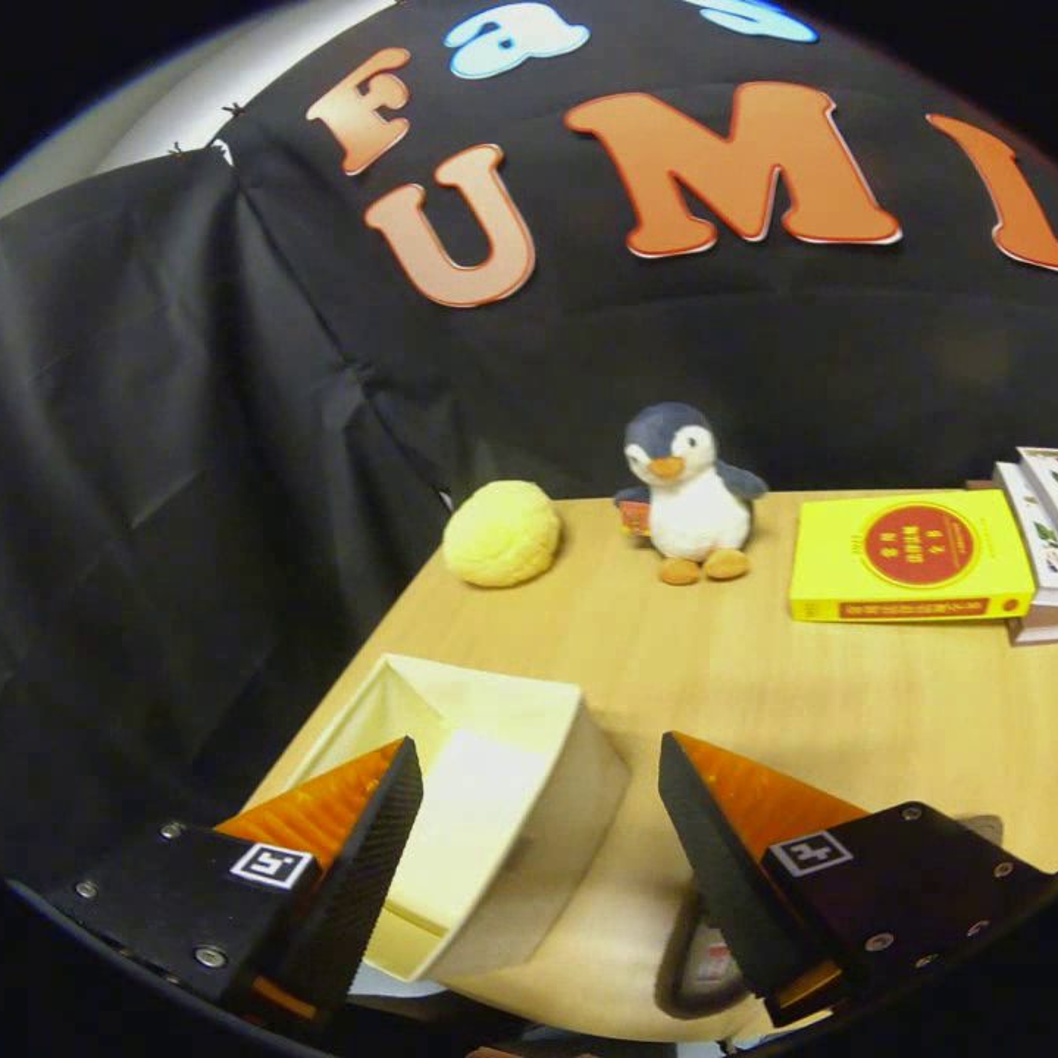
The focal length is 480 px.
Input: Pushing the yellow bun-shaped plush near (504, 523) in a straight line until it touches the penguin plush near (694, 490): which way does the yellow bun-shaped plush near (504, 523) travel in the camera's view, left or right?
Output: right
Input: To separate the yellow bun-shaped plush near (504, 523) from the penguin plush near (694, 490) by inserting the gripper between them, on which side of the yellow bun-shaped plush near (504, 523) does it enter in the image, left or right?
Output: right
